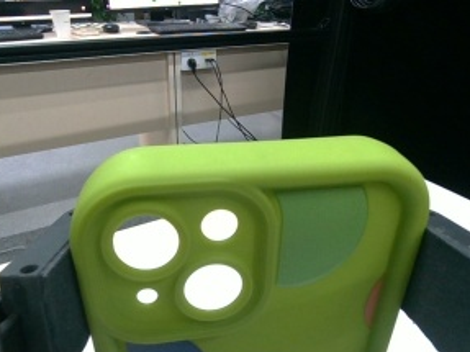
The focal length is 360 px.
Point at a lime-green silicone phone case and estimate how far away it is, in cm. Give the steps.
Pixel: (305, 257)
Edges: (76, 264), (411, 264)
Span in pixels = 411 - 76 = 335 px
Physical span: about 7.5 cm
Depth = focal length * physical span / span in pixels = 360 * 7.5 / 335 = 8.1 cm
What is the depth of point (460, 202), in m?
0.525
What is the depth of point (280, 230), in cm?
7.6
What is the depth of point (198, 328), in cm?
8.2
